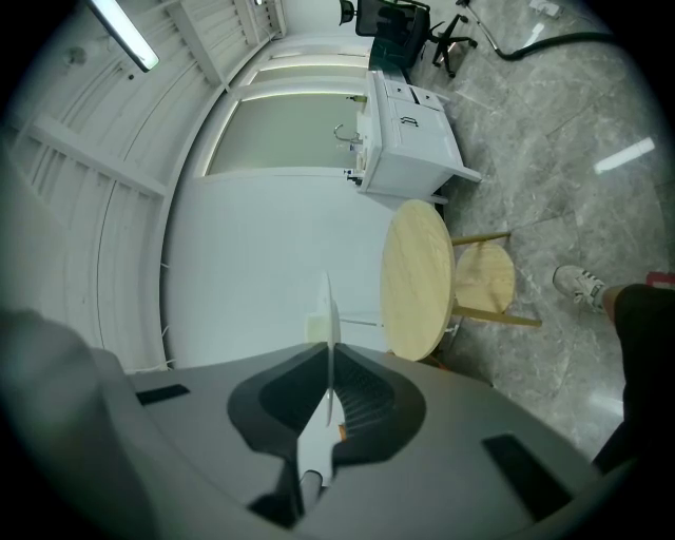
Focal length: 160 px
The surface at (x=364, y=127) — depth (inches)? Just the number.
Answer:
44.0
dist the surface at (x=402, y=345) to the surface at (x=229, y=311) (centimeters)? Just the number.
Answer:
127.2
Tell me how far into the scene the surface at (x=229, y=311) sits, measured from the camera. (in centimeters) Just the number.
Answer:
113.2
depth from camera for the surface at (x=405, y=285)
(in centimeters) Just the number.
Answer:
53.8
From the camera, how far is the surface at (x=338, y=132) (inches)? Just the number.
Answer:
52.5
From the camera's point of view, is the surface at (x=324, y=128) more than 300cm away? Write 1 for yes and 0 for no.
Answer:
0
